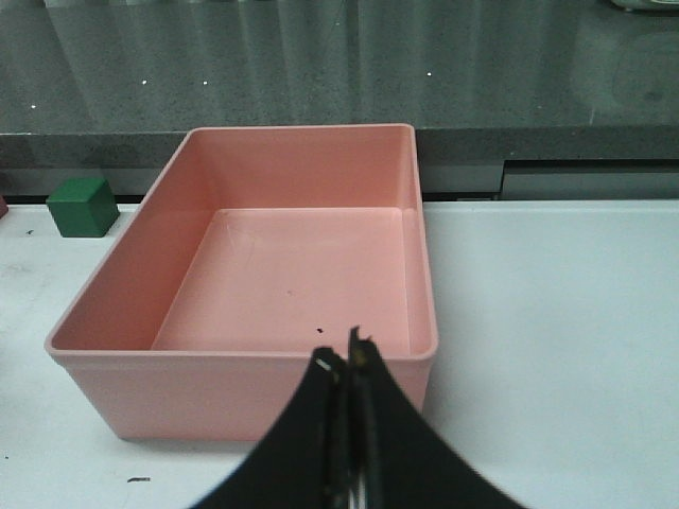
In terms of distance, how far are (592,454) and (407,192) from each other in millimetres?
265

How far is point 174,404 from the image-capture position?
1.133 feet

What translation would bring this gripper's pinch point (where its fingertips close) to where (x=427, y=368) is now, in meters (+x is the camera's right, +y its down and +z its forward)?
(0.050, 0.042, 0.190)

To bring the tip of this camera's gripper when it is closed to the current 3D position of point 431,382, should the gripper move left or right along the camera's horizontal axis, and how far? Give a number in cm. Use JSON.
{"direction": "right", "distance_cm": 7.1}

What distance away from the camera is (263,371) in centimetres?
31.6

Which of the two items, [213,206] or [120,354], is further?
[213,206]

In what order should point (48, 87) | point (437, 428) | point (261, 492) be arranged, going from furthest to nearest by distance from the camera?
1. point (48, 87)
2. point (437, 428)
3. point (261, 492)

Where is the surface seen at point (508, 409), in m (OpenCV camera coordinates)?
(0.126, 0.123, 0.385)

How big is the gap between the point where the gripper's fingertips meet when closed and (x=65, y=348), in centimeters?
28.1

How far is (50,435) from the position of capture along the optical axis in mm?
387

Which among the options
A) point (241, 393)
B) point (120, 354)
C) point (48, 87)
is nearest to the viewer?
point (120, 354)

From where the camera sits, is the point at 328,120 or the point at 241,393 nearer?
the point at 241,393

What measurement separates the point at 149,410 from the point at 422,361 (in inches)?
7.40

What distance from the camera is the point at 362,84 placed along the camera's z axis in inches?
26.08

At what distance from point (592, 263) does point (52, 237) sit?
57.1 centimetres

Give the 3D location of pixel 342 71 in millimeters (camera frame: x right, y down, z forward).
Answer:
(8, -228, 700)

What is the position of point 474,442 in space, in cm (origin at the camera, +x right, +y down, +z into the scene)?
(9.6, 13.9, 36.6)

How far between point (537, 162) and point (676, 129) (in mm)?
133

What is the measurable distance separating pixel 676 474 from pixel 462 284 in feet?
0.70

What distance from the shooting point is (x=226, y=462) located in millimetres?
363

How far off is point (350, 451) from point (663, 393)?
0.38 meters

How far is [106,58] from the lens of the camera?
30.81 inches

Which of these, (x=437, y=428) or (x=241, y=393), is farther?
(x=437, y=428)

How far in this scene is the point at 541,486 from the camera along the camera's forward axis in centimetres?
34.0

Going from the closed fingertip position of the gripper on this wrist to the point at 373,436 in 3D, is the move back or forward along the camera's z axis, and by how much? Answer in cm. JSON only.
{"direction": "back", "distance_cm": 3.8}

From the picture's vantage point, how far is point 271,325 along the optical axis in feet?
1.50

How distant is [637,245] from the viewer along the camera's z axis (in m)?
0.53
